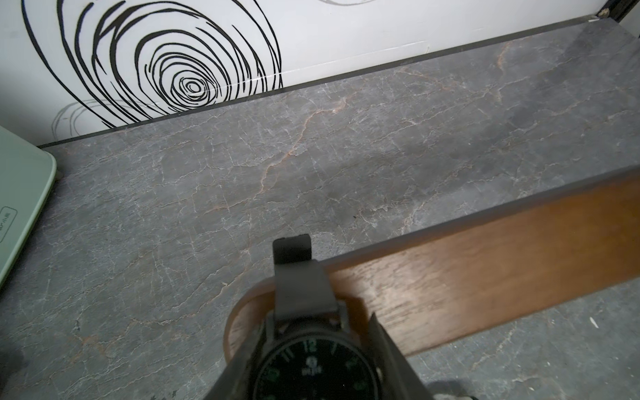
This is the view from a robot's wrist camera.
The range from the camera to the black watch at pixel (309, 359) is 7 cm.
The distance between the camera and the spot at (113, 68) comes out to 33 cm.
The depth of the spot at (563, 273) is 11 cm.
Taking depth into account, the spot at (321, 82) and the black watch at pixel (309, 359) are 40 cm apart.
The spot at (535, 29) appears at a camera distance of 43 cm.
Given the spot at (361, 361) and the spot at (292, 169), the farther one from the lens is the spot at (292, 169).
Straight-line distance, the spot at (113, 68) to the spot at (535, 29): 71 cm.
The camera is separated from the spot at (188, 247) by 28 cm.
